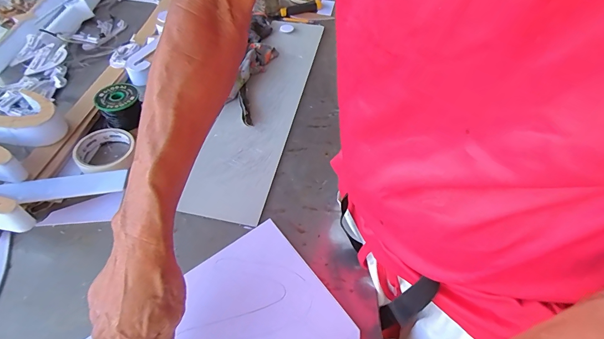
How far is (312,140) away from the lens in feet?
1.970

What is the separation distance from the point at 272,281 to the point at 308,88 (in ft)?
1.349

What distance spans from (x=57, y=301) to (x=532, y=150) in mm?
501

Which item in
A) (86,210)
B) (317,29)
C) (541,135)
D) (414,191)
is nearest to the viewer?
(541,135)

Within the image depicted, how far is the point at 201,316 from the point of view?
0.393m

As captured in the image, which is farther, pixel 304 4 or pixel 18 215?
pixel 304 4

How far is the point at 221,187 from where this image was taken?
0.511 meters

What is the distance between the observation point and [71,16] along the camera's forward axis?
782mm

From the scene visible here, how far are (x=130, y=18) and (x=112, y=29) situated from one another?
0.061 meters

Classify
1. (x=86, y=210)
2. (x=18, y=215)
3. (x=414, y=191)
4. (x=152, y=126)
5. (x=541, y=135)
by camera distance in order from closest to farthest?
(x=541, y=135), (x=414, y=191), (x=152, y=126), (x=18, y=215), (x=86, y=210)

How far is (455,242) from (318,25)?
0.750 meters

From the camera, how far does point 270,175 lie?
0.537 m

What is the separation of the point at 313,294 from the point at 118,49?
66.4 centimetres

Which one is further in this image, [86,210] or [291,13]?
[291,13]

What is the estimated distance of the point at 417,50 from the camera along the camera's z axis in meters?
0.196

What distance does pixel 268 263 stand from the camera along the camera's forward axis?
1.448 ft

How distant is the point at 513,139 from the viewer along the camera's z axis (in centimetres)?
18.6

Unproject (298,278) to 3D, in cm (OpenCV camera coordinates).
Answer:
(-0.5, 13.7, 42.7)

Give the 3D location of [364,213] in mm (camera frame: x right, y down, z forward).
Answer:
(67, 47, 362)

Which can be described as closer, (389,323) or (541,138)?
(541,138)

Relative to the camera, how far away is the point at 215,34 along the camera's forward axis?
0.309 meters

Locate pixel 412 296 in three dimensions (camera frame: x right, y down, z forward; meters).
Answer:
(0.106, 0.121, 0.326)

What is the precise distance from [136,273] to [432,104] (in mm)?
263
